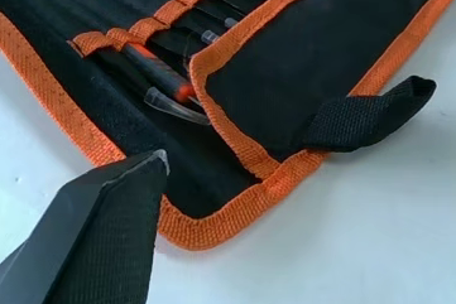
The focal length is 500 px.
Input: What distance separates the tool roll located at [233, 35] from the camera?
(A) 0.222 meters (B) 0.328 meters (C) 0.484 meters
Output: A
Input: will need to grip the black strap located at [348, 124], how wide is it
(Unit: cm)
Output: 1.9 centimeters.
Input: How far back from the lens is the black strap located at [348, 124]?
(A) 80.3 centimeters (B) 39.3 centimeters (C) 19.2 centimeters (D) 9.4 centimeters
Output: C
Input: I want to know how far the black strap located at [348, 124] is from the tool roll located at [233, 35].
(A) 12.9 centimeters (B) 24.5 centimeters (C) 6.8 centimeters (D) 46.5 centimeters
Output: C
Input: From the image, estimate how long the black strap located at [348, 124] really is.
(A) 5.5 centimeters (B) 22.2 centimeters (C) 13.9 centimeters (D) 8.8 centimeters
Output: A
